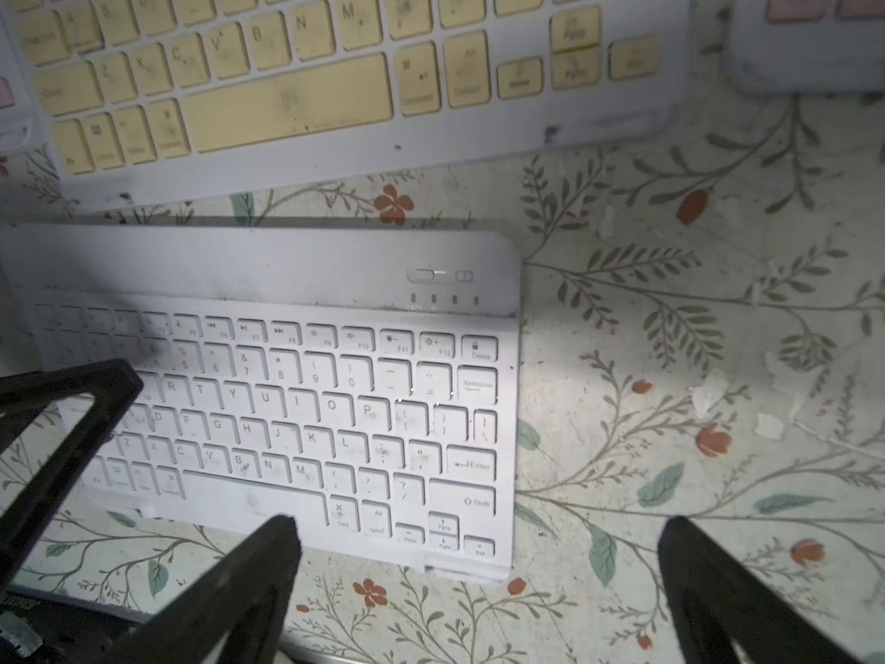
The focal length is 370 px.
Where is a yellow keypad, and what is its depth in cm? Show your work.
Location: (467, 47)
Opposite edges: (446, 72), (488, 67)
Span in pixels = sqrt((488 - 446)**2 + (72 - 67)**2) = 42 px
Physical span ~ 1.4 cm
Depth = focal length * physical span / span in pixels = 370 * 1.4 / 42 = 12.3 cm
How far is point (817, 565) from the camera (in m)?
0.140
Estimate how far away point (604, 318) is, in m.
0.132
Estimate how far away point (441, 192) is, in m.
0.132
